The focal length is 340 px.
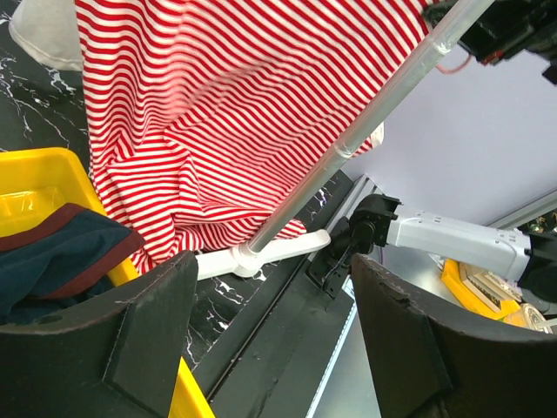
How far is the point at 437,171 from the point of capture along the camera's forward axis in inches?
31.83

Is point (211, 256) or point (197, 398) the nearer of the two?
point (197, 398)

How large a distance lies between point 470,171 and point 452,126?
115 mm

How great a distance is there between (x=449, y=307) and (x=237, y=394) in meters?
0.40

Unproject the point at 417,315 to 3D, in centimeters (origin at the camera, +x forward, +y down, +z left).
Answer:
(8.1, 2.5, -3.3)

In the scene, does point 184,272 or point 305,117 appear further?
point 305,117

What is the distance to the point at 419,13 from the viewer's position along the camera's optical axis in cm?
30.8

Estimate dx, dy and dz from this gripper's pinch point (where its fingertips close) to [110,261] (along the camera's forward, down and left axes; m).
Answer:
(0.166, 0.027, 0.156)

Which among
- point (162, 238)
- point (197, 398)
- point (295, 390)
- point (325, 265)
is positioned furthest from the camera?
point (325, 265)

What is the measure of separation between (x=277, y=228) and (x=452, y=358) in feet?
1.27

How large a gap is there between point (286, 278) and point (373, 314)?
1.503 ft

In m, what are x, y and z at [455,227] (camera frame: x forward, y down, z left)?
(0.507, 0.023, -0.265)

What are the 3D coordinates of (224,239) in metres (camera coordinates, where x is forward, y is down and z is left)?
(0.472, 0.039, 0.076)

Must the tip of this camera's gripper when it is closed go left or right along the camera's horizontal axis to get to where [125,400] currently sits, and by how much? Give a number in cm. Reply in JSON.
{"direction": "left", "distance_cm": 3.4}

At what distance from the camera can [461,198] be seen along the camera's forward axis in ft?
2.65

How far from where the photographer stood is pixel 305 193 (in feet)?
1.31

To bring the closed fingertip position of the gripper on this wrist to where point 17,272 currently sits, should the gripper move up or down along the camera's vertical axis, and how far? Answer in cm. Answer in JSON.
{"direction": "down", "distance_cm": 2.7}

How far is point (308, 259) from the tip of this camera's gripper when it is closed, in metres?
0.47

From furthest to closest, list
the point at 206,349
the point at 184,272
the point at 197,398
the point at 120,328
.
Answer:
the point at 206,349, the point at 197,398, the point at 184,272, the point at 120,328

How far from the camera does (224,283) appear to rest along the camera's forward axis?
49.4 cm

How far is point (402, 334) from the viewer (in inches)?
3.55

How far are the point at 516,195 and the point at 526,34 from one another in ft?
1.75

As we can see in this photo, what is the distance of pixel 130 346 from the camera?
3.14 inches

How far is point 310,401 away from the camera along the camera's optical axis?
0.47 m

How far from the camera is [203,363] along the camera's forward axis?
16.46 inches

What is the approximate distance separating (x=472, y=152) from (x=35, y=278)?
2.654 feet
